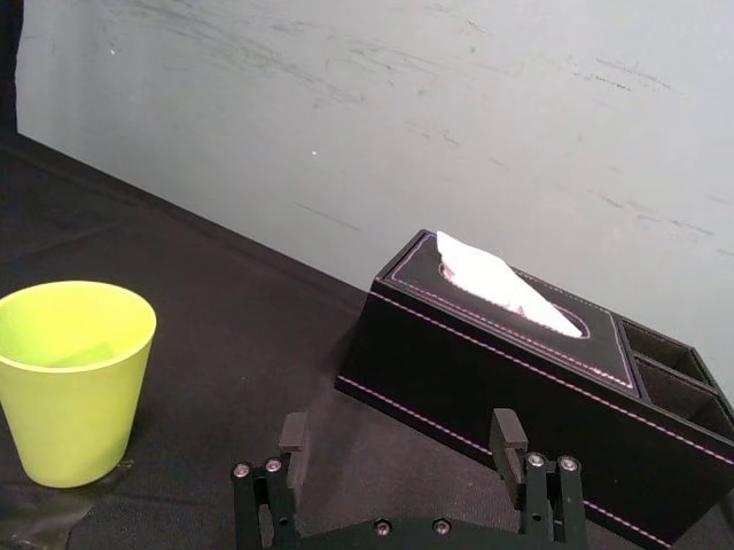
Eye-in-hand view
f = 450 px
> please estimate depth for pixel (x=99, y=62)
I'd say 30.4 in.
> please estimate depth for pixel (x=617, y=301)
I'd say 24.9 in.
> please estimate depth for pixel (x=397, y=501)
I'd say 10.4 in.
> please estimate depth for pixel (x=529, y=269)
I'd say 25.8 in.
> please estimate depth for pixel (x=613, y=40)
I'd say 20.8 in.
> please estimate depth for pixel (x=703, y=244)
I'd say 22.6 in.
